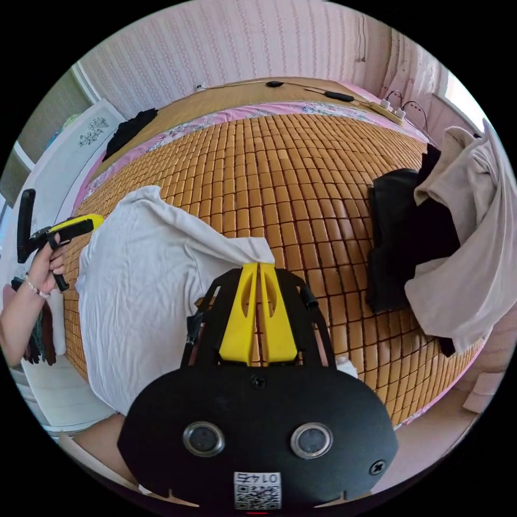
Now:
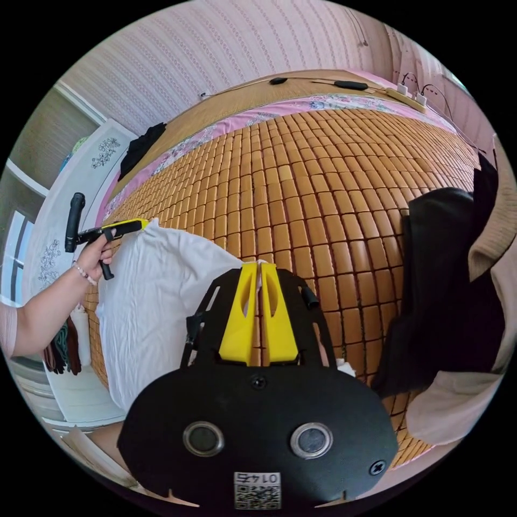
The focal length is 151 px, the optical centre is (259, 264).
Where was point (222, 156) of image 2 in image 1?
[226, 138]
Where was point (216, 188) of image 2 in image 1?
[223, 161]
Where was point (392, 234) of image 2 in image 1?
[362, 199]
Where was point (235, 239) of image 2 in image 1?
[243, 195]
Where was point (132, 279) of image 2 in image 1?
[125, 240]
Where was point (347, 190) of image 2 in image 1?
[329, 170]
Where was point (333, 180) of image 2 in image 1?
[319, 163]
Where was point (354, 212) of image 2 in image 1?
[334, 183]
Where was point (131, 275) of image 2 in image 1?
[124, 236]
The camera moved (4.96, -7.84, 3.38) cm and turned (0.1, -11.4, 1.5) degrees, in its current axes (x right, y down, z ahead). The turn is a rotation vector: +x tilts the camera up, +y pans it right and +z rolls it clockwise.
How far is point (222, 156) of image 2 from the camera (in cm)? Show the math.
In image 1: (226, 138)
Lens distortion: too large to triangulate
Depth by eye ≈ 27.4 cm
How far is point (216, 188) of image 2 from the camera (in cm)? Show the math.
In image 1: (223, 161)
Lens distortion: too large to triangulate
Depth by eye ≈ 24.5 cm
